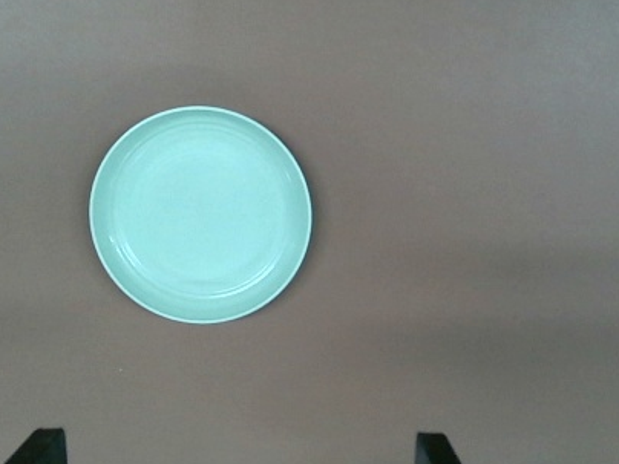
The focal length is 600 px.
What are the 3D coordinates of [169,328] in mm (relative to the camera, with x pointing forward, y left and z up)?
(577, 138, -95)

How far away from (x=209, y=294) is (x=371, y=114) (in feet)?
0.745

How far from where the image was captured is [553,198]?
56.7cm

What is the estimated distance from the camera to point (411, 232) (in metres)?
0.567

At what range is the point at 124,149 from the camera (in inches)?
20.52

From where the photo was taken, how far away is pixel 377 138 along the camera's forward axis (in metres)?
0.548

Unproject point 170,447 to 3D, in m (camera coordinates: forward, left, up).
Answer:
(0.604, 0.143, -0.222)

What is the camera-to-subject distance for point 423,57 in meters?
0.535

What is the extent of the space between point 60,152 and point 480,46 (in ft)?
1.292

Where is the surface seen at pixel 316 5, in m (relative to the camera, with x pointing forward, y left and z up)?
(0.522, -0.006, 0.200)

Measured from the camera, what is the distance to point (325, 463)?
2.016 feet

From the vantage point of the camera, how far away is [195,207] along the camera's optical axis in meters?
0.548

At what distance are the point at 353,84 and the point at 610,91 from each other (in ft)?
0.773

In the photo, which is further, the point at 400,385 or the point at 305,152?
the point at 400,385

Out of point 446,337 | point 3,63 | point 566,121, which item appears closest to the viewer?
point 3,63

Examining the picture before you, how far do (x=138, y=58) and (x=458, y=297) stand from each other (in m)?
0.375

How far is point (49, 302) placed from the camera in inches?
22.32

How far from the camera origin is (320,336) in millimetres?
585

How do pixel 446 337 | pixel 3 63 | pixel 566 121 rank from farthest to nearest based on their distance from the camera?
pixel 446 337 → pixel 566 121 → pixel 3 63

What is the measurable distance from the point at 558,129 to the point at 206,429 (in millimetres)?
450

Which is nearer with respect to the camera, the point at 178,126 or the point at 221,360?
the point at 178,126

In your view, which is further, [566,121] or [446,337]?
[446,337]

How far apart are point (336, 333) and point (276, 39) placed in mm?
283
